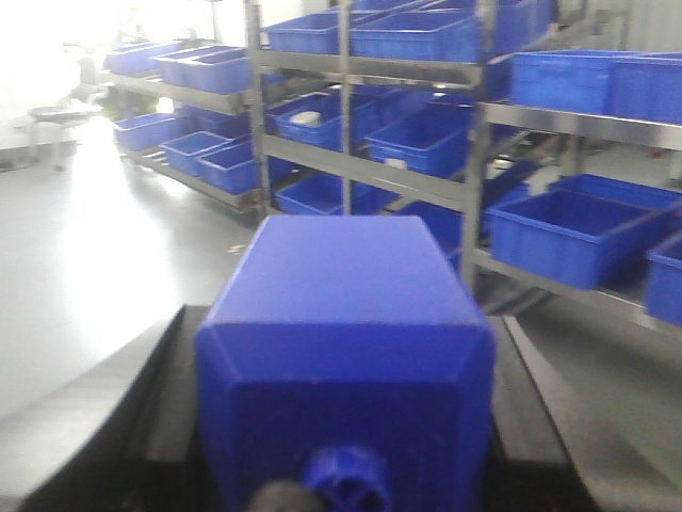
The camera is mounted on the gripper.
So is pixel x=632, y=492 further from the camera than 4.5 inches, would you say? No.
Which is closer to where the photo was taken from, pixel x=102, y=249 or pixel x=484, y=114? Pixel x=484, y=114 sits closer.
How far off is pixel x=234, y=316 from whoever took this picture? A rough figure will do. 3 inches from the camera.
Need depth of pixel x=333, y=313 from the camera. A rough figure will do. 3 inches.
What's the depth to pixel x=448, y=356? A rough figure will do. 3 inches.
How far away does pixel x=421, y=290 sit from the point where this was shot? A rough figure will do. 4 inches or so.
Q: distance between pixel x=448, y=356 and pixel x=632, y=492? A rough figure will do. Roughly 1 inch in a straight line.
